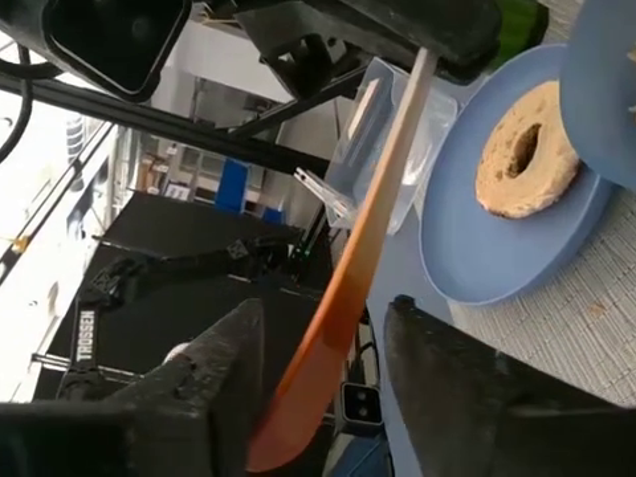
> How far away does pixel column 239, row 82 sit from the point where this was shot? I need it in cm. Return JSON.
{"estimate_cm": 345.7}
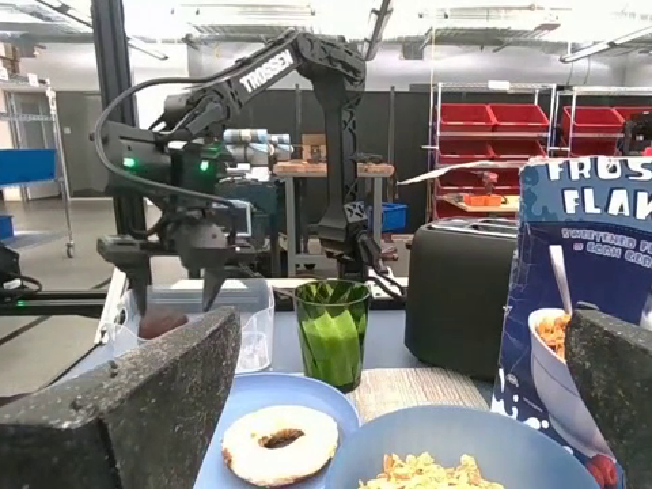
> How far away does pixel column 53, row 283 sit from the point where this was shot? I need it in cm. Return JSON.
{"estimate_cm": 305.1}
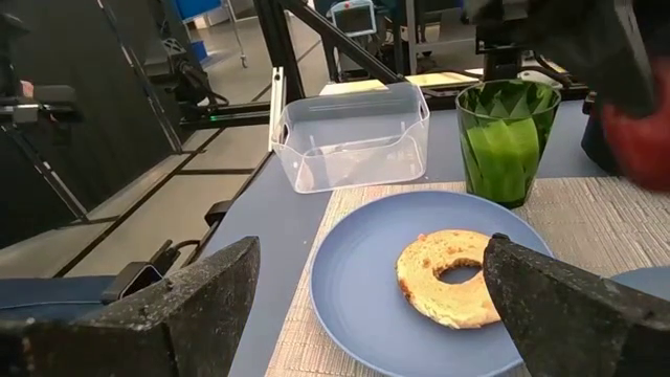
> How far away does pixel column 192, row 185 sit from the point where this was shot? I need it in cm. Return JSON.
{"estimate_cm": 232.8}
